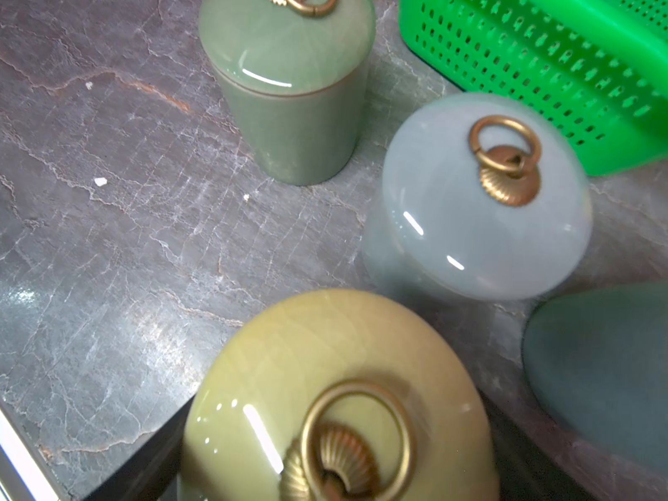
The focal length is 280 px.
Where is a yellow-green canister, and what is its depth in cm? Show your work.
Position in the image: (327, 368)
Edges: (196, 394), (478, 394)
Apparent span = 478 - 196 = 282 px
Actual span: about 7.3 cm
Distance = focal length * actual span / apparent span = 280 * 7.3 / 282 = 7.2 cm
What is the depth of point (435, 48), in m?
0.21
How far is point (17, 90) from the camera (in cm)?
21.6
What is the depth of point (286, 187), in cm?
20.0
